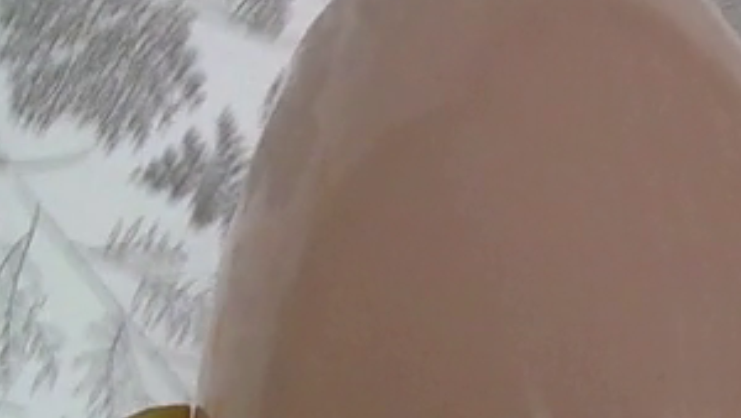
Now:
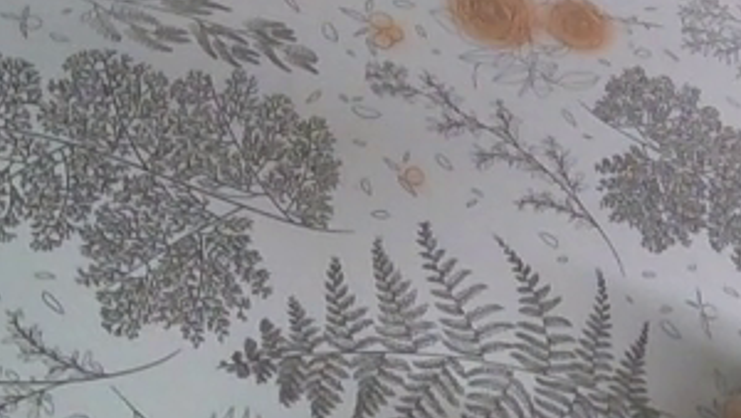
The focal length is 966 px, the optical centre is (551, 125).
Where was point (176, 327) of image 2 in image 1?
[93, 123]
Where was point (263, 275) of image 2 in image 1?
[198, 79]
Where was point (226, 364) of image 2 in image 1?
[141, 172]
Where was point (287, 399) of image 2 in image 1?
[204, 218]
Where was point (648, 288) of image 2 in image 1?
hidden
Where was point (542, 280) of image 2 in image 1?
hidden
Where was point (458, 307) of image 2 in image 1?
hidden
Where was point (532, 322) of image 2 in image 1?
hidden
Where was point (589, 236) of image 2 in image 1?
hidden
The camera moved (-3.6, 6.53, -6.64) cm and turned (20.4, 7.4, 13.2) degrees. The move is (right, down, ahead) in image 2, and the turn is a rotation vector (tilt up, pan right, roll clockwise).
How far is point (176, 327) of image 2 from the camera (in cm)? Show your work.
In image 1: (93, 123)
Lens distortion: small
Corrected for the turn = (93, 123) rotated by (-20.4, -7.4, -13.2) degrees = (-65, 638)
Parallax in y = 638 - 327 = 311 px
Pixels from centre = 638 - 125 = 513 px
Depth = (focal length * move down - pixels from centre * move ahead) / parallax = (966 * 6.53 - 513 * (-6.64)) / 311 = (6307.98 - (-3406.32)) / 311 = 9714.3 / 311 = 31.2 cm
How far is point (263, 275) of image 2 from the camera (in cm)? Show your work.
In image 1: (198, 79)
Lens distortion: small
Corrected for the turn = (198, 79) rotated by (-20.4, -7.4, -13.2) degrees = (61, 550)
Parallax in y = 550 - 275 = 275 px
Pixels from centre = 550 - 125 = 425 px
Depth = (focal length * move down - pixels from centre * move ahead) / parallax = (966 * 6.53 - 425 * (-6.64)) / 275 = (6307.98 - (-2822)) / 275 = 9129.98 / 275 = 33.2 cm
